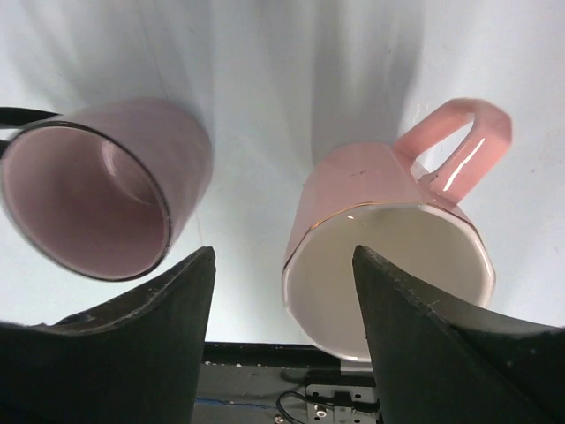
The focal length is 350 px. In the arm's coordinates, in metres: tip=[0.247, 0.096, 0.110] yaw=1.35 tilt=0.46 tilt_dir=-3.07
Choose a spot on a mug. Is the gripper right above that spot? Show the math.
Mug: pixel (369, 196)
Going straight down, the gripper lands at: (283, 253)
Gap right in the picture ≈ 0.033 m
Gap up in the picture ≈ 0.029 m
Picture right, in the arm's axes = (cos(yaw), sin(yaw)) = (cos(1.35), sin(1.35)) = (0.219, 0.976)
Picture up, in the arm's axes = (-sin(yaw), cos(yaw)) = (-0.976, 0.219)
Move = gap right × picture right + gap up × picture up = 0.033 × (0.219, 0.976) + 0.029 × (-0.976, 0.219) = (-0.021, 0.039) m
Target = tip + move = (0.247, 0.096) + (-0.021, 0.039) = (0.226, 0.135) m
Length of the move = √((-0.021)² + 0.039²) = 0.044 m
Lined up (within 0.02 m)? 0.044 ≥ 0.02, so no
